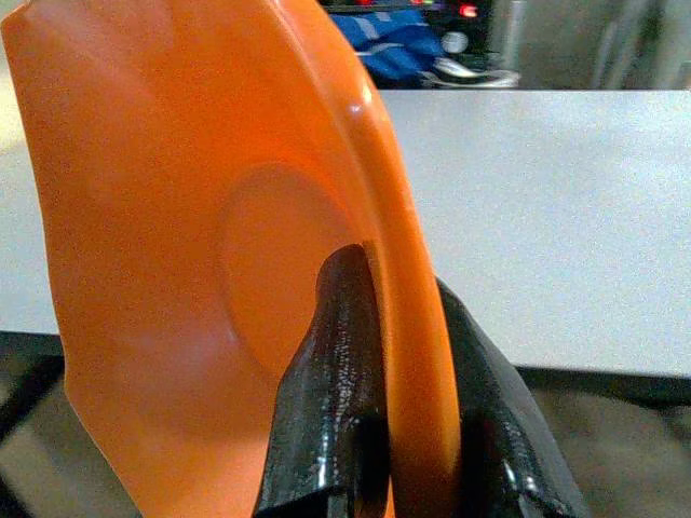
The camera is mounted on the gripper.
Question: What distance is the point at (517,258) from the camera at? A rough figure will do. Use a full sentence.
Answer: The distance from the camera to the point at (517,258) is 31 centimeters.

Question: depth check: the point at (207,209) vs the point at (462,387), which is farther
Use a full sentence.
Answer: As for the point at (207,209) and the point at (462,387), the farther away is the point at (207,209).

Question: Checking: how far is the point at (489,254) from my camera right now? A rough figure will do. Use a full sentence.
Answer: The picture puts the point at (489,254) at a depth of 32 centimeters.

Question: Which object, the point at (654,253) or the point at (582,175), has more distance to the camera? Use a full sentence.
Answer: Of the point at (654,253) and the point at (582,175), the one with the larger depth is the point at (582,175).

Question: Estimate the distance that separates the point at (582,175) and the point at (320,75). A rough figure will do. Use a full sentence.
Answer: The point at (320,75) lies at a distance from the point at (582,175) of about 45 centimeters.

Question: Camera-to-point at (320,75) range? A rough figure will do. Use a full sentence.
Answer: The depth of the point at (320,75) is 6 centimeters.

